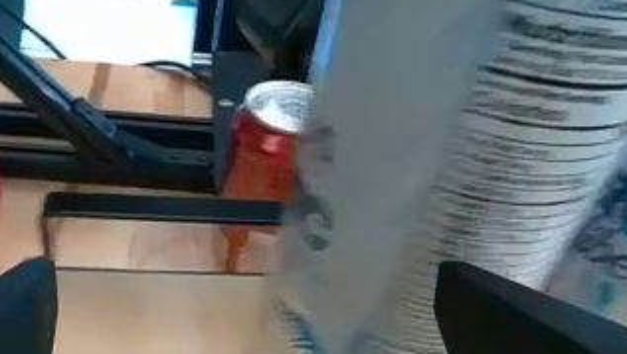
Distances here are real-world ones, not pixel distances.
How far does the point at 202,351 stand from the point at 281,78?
265 mm

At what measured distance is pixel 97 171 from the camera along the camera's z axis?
456mm

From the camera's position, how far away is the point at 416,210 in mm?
122

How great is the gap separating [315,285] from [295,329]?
18mm

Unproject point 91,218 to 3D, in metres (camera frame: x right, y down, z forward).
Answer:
(-0.153, 0.029, 0.427)

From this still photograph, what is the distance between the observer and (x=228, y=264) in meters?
0.418

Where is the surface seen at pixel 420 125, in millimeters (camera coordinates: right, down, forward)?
(18, -9, 114)

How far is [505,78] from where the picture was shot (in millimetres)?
104

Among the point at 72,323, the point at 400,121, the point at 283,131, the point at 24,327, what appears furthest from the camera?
the point at 283,131

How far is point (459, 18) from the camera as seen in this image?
0.337 ft

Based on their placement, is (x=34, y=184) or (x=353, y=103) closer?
(x=353, y=103)

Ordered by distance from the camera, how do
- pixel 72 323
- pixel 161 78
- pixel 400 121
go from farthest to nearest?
1. pixel 161 78
2. pixel 72 323
3. pixel 400 121

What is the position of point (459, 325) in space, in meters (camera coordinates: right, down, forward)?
(0.022, 0.023, 0.104)

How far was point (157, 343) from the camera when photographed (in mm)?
196

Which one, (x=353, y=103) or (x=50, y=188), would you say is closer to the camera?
(x=353, y=103)

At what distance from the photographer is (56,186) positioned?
452mm

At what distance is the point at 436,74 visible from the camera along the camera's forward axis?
109 millimetres

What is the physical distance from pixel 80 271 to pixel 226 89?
0.370 meters

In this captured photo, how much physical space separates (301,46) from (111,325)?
25.7cm

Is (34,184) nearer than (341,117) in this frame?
No

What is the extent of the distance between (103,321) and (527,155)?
0.467 ft

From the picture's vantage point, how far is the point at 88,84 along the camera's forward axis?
22.44 inches

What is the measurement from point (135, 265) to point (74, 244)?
4.5cm
